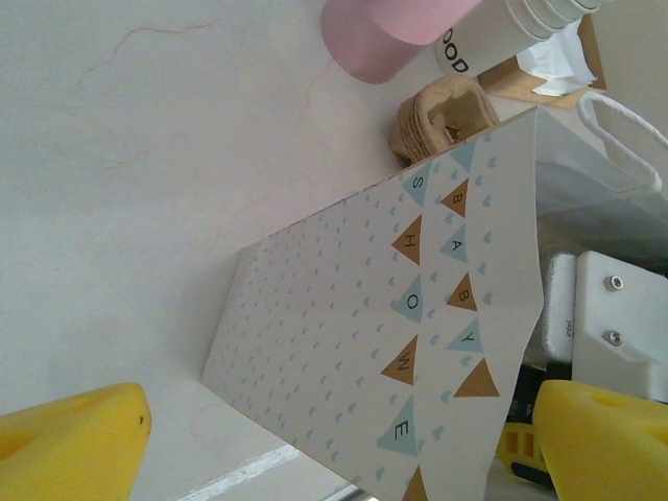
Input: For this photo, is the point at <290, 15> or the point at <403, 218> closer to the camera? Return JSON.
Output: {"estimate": "point at <403, 218>"}
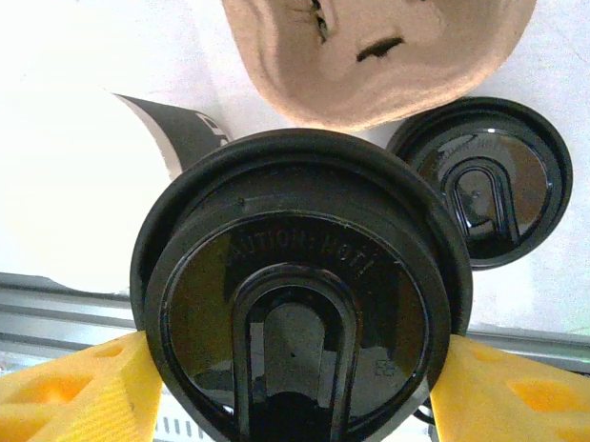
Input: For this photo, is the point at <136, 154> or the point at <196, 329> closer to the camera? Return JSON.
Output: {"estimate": "point at <196, 329>"}
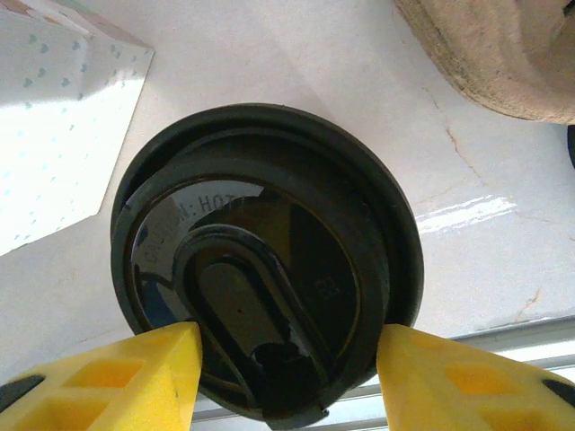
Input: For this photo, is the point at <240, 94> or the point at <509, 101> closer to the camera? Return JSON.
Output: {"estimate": "point at <509, 101>"}
